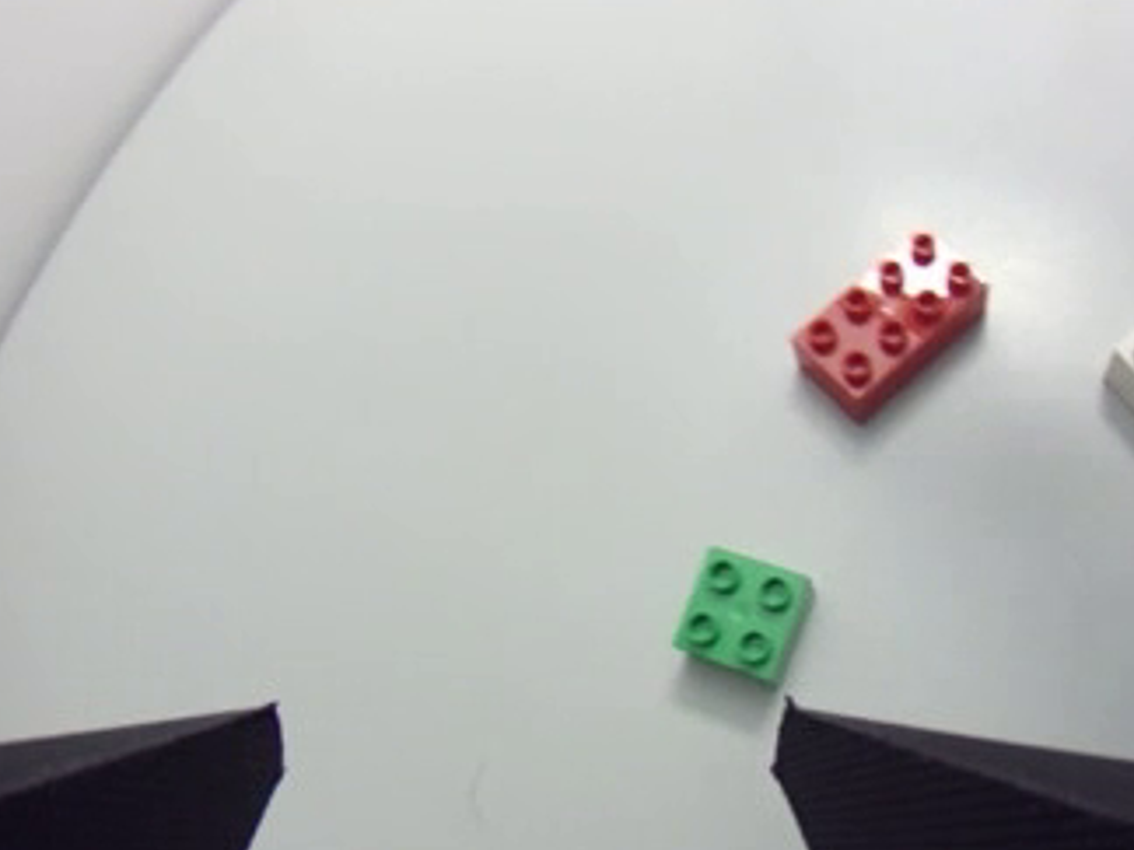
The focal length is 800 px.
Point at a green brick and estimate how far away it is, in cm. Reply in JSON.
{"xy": [747, 610], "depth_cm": 21.5}
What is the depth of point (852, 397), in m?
0.224
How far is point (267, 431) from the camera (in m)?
0.352
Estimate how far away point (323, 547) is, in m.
0.315
